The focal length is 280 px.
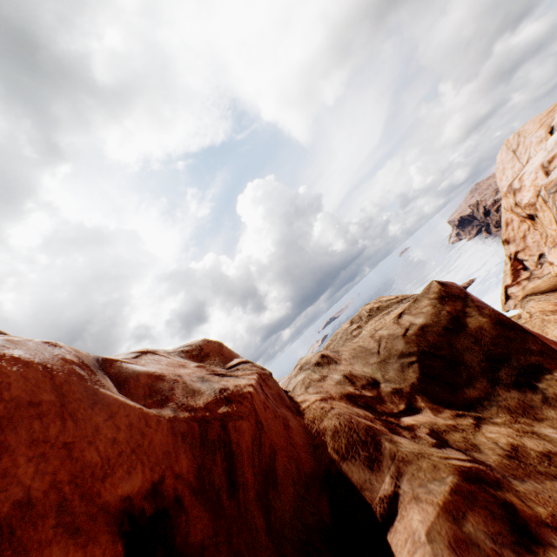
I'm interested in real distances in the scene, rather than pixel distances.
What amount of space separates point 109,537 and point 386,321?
390 inches

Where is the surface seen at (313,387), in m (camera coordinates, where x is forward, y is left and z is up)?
(8.03, -1.02, -3.15)

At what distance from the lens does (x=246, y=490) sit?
387cm

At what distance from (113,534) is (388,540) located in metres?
3.23

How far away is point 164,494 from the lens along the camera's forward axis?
314 centimetres

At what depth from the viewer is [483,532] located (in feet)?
10.8

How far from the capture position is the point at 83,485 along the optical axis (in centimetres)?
266

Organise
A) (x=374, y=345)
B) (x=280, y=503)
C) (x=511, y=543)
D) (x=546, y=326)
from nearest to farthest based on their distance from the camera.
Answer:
(x=511, y=543) → (x=280, y=503) → (x=374, y=345) → (x=546, y=326)

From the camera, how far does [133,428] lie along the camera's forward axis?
3533mm

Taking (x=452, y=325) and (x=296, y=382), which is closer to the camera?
(x=452, y=325)

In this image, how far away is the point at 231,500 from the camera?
365cm

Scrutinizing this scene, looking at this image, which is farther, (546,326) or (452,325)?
(546,326)

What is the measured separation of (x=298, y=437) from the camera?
5398mm

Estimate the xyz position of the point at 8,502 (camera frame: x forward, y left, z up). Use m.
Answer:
(2.17, 2.11, -1.75)

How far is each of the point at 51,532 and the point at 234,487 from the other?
2.09 meters

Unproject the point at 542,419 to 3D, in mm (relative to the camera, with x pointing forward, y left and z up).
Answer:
(5668, -5376, -2861)

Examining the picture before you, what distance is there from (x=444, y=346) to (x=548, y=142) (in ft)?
92.8

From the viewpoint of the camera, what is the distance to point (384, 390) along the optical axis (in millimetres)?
7707

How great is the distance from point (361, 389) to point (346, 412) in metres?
1.83

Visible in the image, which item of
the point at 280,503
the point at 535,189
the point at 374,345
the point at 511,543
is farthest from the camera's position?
the point at 535,189

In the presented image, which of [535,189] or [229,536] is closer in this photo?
[229,536]

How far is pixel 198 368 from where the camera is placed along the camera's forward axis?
694 cm

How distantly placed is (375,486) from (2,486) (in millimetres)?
4604
